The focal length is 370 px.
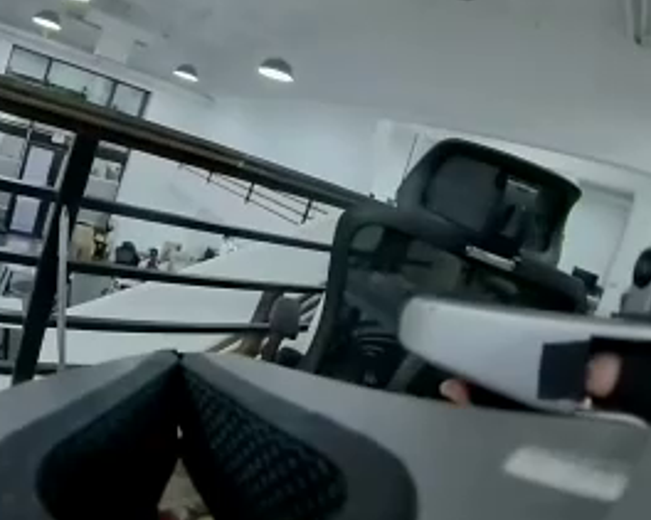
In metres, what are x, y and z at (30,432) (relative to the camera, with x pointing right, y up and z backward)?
(-0.052, -0.038, -0.057)

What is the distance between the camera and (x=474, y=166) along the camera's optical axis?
2.279 ft

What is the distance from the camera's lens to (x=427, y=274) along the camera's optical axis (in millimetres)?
781

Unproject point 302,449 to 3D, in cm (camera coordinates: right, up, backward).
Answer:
(-0.3, -3.9, -7.8)

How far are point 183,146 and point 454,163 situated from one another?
0.618 metres

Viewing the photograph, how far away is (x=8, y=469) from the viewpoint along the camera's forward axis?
47 millimetres

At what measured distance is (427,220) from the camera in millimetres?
730

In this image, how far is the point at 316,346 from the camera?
85.4 centimetres

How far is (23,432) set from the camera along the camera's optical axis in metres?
0.056

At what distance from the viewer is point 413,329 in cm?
16.3

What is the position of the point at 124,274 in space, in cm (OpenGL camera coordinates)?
(-53.1, -6.1, -92.4)

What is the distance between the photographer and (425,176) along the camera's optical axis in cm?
74.5

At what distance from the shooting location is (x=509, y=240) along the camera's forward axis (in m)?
0.681
